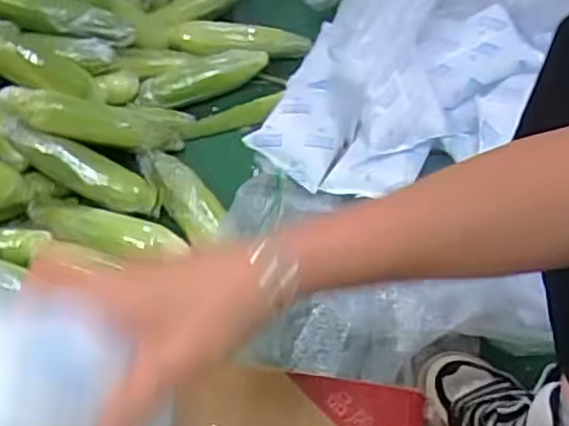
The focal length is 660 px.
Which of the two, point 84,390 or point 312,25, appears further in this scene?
point 312,25

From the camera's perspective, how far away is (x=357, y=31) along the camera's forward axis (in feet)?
2.717

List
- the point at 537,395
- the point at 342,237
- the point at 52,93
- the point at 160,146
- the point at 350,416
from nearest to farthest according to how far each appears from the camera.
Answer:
the point at 342,237, the point at 350,416, the point at 537,395, the point at 52,93, the point at 160,146

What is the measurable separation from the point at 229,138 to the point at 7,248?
0.337m

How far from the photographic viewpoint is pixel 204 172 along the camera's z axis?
962mm

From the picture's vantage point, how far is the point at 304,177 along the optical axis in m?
0.875

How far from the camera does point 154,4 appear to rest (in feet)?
3.471

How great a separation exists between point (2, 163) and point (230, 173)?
0.306 meters

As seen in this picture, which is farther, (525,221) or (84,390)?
(525,221)

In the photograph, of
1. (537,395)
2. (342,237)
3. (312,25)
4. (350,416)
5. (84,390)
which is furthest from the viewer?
(312,25)

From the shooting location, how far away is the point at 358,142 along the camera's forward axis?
2.767ft

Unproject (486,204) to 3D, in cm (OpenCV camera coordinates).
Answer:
(11.0, -0.5, 35.4)

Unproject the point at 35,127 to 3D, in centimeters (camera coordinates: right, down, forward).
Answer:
(-31.4, -10.8, 83.6)

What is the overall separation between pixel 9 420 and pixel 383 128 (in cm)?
59.3

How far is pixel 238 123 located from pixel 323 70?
14.5cm

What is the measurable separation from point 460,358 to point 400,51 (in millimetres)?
380

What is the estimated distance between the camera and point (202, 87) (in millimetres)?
993

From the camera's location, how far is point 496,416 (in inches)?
23.28

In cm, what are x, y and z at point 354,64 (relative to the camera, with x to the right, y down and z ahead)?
(8.9, -18.7, 82.2)

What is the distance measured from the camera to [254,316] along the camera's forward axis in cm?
34.0

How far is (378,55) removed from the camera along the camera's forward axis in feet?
2.674

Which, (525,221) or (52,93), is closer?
(525,221)

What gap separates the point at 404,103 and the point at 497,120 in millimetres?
115
